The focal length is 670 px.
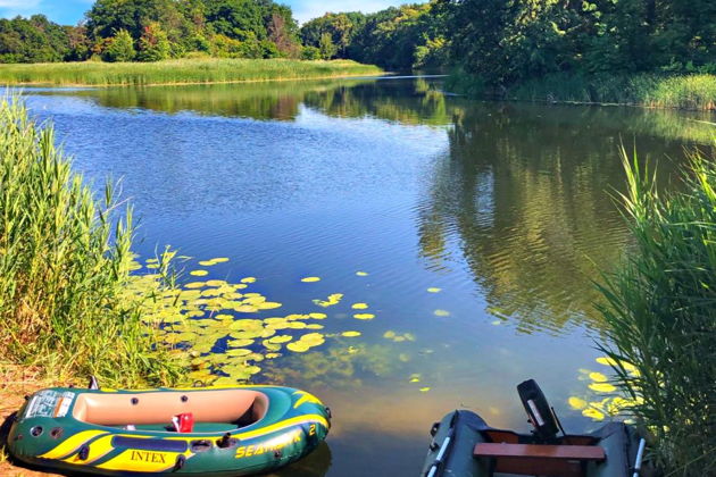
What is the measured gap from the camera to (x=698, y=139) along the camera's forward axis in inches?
699

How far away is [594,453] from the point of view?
369 cm

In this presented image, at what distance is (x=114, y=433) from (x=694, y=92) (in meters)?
24.9

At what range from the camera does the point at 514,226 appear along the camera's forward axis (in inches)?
401

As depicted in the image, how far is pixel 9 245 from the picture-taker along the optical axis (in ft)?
15.5

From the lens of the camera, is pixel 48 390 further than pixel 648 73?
No

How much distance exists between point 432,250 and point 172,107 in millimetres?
22931

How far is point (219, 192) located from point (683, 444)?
1013 centimetres

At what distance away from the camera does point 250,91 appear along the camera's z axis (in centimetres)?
4147

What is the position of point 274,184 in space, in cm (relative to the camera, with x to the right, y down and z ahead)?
(-165, -107, 1330)

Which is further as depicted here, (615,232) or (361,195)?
(361,195)

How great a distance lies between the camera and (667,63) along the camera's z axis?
27438 mm

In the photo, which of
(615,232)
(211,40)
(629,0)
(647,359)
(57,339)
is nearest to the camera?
(647,359)

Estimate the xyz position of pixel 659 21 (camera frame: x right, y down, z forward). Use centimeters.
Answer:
(1263, -911, 2811)

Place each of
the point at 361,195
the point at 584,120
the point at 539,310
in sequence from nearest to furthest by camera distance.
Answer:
the point at 539,310, the point at 361,195, the point at 584,120

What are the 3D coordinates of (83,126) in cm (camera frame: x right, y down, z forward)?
(-866, -353, 2119)

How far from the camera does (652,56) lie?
27500 millimetres

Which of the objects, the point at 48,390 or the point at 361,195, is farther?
the point at 361,195

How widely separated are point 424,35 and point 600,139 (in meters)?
56.8

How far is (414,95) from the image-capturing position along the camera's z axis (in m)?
36.7

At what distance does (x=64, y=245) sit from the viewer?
4820 millimetres

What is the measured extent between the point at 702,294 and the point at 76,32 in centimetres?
7782

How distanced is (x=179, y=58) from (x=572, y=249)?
5930 centimetres
